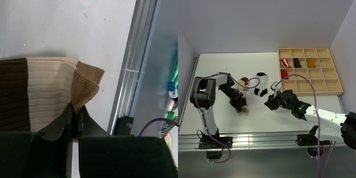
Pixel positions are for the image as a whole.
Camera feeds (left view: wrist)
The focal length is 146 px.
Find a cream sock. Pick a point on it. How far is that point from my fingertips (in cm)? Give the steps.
Where the fingertips would meet: at (77, 107), depth ≈ 14.9 cm
Cream sock: at (48, 93), depth ≈ 14.0 cm
Ahead = object depth - fingertip depth = 14.0 - 14.9 = -0.9 cm
Right of the fingertips ≈ -2.7 cm
Down from the fingertips ≈ -1.4 cm
Straight-line distance = sqrt(ahead^2 + right^2 + down^2) = sqrt((-0.9)^2 + (-2.7)^2 + (-1.4)^2) = 3.2 cm
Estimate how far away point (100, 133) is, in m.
0.078
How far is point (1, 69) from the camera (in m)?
0.112
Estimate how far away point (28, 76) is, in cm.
12.9
